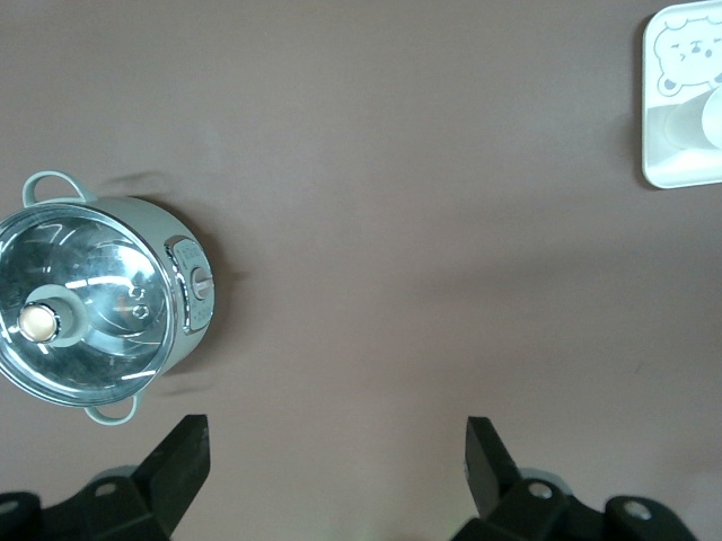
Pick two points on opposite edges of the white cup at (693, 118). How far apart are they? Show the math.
True size ≈ 5.8 cm
Opposite edges: (693, 98), (693, 148)
Apparent size = 148 − 98 = 50 px
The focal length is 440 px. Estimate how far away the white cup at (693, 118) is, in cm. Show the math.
Depth = focal length × true size / apparent size = 440 × 5.8 / 50 = 51.0 cm
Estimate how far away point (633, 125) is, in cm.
57.0
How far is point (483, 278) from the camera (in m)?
0.613
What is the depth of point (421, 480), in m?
0.674
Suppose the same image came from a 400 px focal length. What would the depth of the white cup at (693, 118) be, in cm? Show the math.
Depth = focal length × true size / apparent size = 400 × 5.8 / 50 = 46.4 cm
